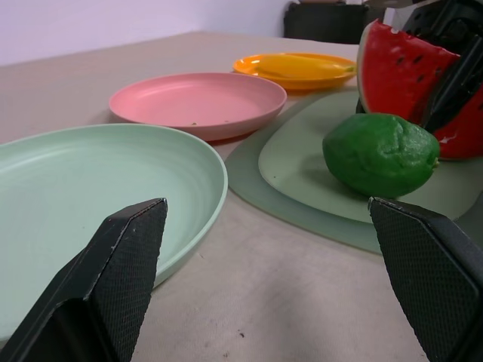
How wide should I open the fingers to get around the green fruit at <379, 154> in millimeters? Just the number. 61
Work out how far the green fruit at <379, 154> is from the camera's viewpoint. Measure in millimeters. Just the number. 163
